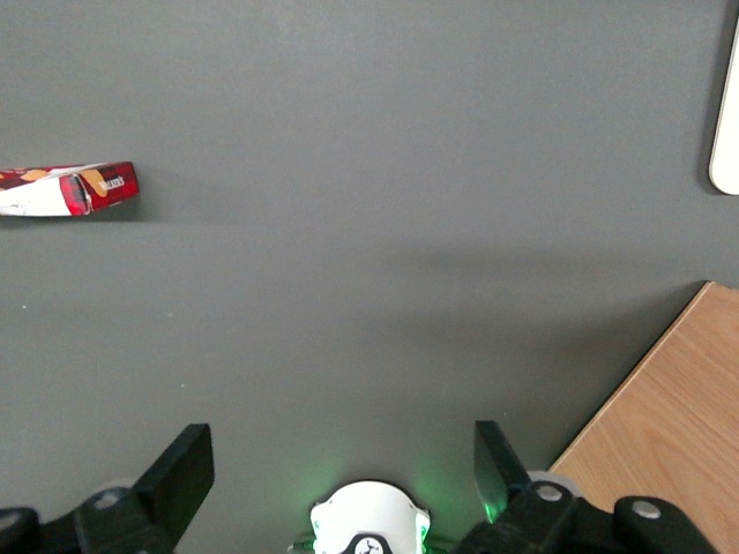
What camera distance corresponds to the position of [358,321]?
0.60m

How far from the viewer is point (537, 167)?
0.52 meters

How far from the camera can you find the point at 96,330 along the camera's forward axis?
615 mm

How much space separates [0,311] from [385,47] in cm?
61.2

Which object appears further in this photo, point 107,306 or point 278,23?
point 107,306

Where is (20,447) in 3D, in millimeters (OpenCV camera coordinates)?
(-545, 254, 690)

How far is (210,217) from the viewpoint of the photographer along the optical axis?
555 millimetres

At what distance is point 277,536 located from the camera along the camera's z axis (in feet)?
2.43

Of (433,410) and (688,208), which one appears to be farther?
(433,410)

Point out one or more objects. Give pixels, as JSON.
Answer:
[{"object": "tray", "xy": [728, 139]}]

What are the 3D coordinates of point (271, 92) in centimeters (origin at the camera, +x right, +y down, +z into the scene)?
(-11.4, -21.5, 50.3)

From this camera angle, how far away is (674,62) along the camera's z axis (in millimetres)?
479

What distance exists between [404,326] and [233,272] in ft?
0.77

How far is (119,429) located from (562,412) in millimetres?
657

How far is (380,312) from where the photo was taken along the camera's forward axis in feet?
1.94

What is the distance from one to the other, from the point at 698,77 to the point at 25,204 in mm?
717

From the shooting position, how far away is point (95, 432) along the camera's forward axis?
2.220 feet

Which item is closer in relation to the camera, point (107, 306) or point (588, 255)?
point (588, 255)
